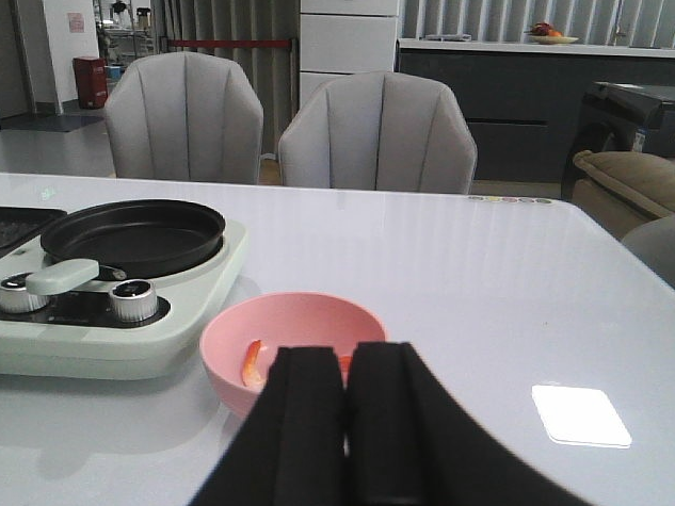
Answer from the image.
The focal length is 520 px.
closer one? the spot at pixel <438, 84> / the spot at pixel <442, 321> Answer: Between the spot at pixel <438, 84> and the spot at pixel <442, 321>, the one closer to the camera is the spot at pixel <442, 321>.
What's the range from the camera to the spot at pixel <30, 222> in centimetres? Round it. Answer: The camera is separated from the spot at pixel <30, 222> by 58 centimeters.
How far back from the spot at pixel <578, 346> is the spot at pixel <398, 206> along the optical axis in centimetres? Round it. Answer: The front-to-back separation from the spot at pixel <578, 346> back to the spot at pixel <398, 206> is 35 centimeters.
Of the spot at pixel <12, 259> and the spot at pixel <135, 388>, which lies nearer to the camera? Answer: Between the spot at pixel <12, 259> and the spot at pixel <135, 388>, the one that comes first in depth is the spot at pixel <135, 388>.
